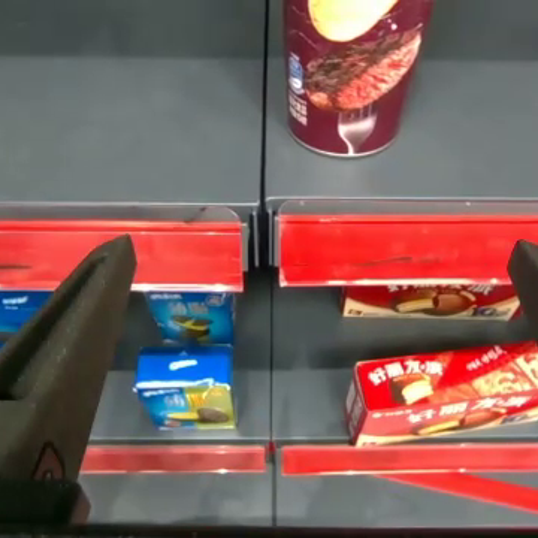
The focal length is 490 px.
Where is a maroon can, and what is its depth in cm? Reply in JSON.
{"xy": [354, 60], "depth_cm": 24.9}
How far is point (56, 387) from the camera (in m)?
0.08
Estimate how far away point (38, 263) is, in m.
0.27
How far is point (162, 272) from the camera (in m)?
0.28
